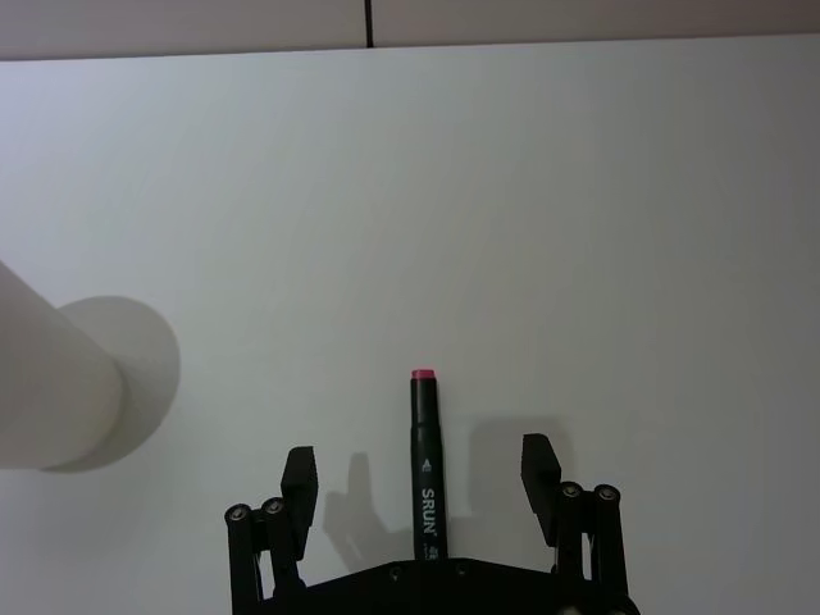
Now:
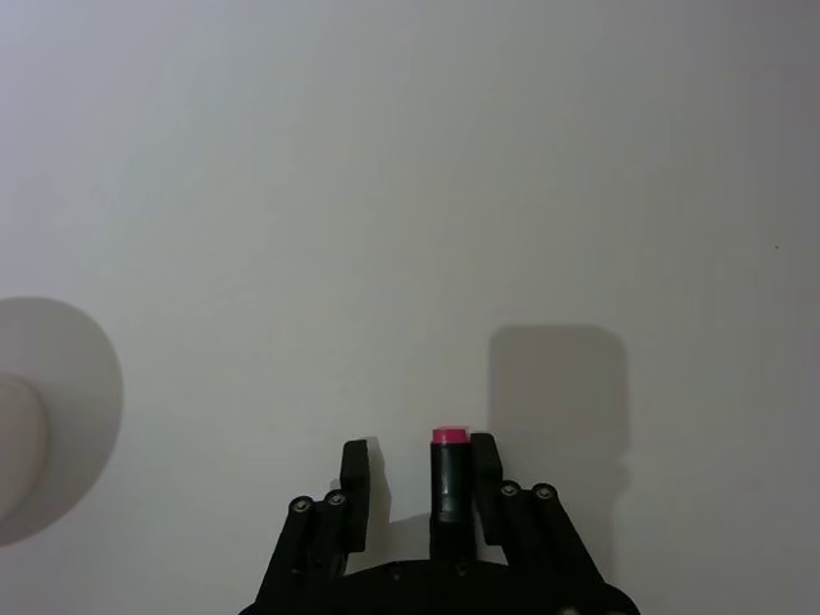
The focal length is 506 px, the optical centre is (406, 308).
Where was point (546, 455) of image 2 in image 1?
[484, 398]
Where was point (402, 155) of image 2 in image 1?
[376, 198]
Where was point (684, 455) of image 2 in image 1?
[579, 395]
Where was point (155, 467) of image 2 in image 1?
[202, 417]
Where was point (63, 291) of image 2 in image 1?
[128, 295]
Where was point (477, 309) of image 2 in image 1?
[432, 302]
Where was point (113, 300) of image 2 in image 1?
[166, 301]
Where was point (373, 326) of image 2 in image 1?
[359, 314]
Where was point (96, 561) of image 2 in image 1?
[159, 485]
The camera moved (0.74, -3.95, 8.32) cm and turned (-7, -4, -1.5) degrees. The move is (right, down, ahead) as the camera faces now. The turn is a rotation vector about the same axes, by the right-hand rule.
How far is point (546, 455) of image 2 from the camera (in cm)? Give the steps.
In image 1: (484, 398)
Lens distortion: small
Without the rotation = (484, 398) rotated by (7, 4, 1.5) degrees = (518, 338)
Shift in y = 338 - 455 = -117 px
Pixels from centre = 338 - 308 = 30 px
Depth = (focal length · move down - pixels from centre · move ahead) / shift = (506 · (-3.95) - 30 · 8.32) / (-117) = (-1998.7 - 249.6) / (-117) = -2248.3 / (-117) = 19.2 cm
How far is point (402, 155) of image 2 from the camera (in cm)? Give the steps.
In image 1: (376, 198)
Lens distortion: small
Without the rotation = (376, 198) rotated by (7, 4, 1.5) degrees = (415, 131)
Shift in y = 131 - 155 = -24 px
Pixels from centre = 131 - 308 = -177 px
Depth = (focal length · move down - pixels from centre · move ahead) / shift = (506 · (-3.95) - (-177) · 8.32) / (-24) = (-1998.7 - (-1472.64)) / (-24) = -526.06 / (-24) = 21.9 cm
